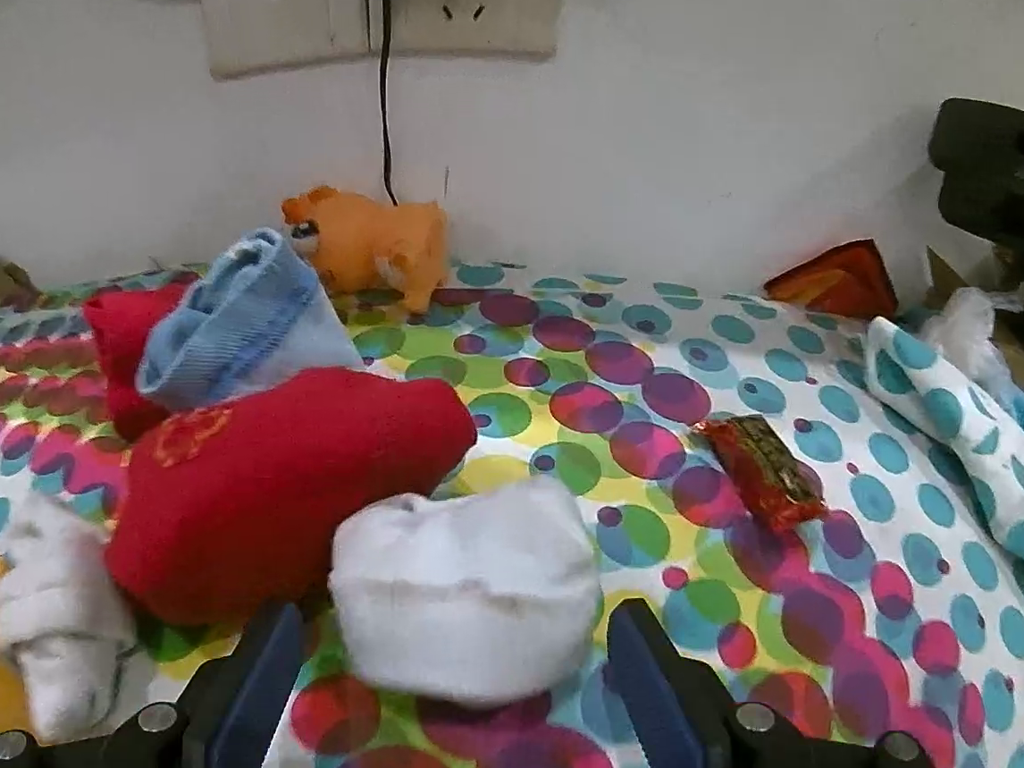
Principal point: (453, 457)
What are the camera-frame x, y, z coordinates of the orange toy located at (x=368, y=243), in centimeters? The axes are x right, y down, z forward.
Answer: (-3.8, -9.9, 23.0)
